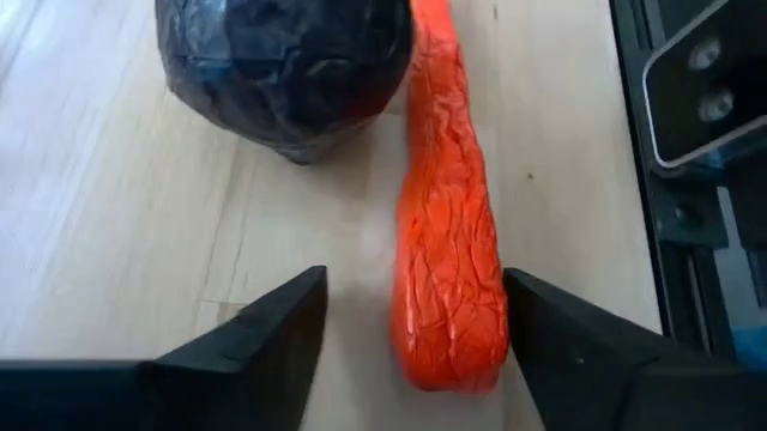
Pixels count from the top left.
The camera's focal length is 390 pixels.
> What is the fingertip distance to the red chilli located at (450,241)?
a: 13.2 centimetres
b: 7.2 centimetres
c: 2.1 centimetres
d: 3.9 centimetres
c: 2.1 centimetres
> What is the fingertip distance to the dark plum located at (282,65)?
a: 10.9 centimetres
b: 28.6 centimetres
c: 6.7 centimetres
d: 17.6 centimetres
c: 6.7 centimetres
